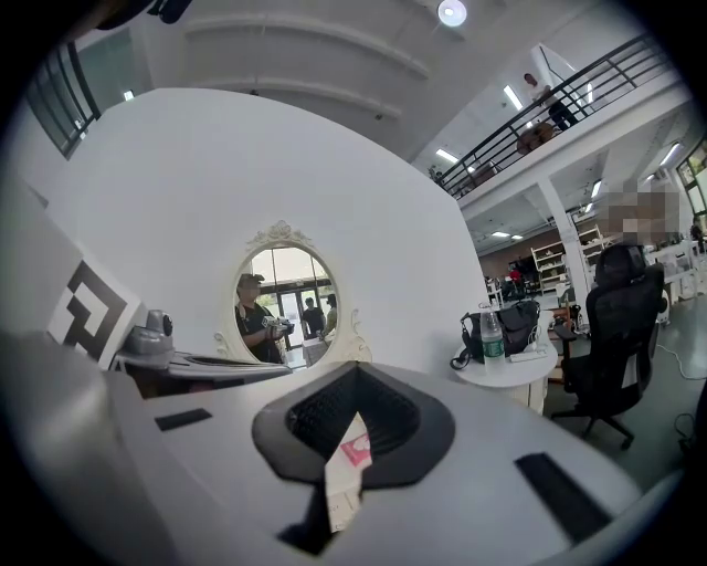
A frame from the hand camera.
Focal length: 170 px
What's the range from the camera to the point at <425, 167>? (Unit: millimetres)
4266 mm.
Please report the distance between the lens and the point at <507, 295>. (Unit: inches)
The depth is 187.0 in.
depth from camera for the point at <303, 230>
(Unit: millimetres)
739 mm or so.
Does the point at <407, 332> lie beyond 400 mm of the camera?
yes
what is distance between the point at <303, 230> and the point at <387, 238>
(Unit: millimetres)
It's about 474 mm.
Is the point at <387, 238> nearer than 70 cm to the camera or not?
no
